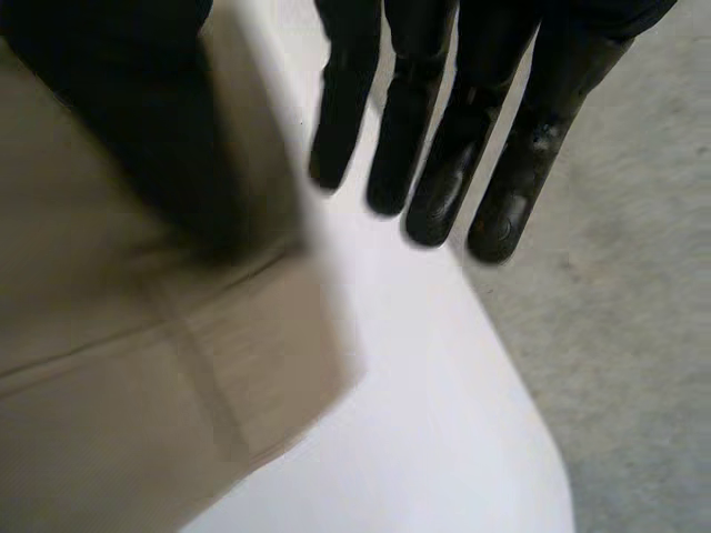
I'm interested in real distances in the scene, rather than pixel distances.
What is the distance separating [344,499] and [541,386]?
423mm

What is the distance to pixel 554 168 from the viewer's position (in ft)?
1.552

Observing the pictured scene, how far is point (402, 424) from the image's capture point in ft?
0.882

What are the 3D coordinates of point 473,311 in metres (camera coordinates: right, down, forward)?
(0.140, 0.056, 0.503)

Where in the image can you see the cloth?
[133,366]

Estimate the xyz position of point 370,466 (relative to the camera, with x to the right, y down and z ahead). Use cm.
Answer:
(1.0, 10.4, 22.3)

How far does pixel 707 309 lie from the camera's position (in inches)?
17.86

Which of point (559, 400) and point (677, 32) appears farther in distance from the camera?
point (559, 400)

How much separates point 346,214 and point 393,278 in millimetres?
67

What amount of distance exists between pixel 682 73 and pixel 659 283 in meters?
0.209

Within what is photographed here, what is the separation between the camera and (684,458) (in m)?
0.501

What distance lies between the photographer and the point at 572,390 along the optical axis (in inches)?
20.84

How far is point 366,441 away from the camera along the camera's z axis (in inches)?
9.01

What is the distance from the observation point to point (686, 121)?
41.9 cm

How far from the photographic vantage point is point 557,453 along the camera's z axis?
0.558m

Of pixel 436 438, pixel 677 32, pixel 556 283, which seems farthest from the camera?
pixel 556 283

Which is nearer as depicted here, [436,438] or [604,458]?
[436,438]

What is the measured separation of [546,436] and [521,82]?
1.383 feet
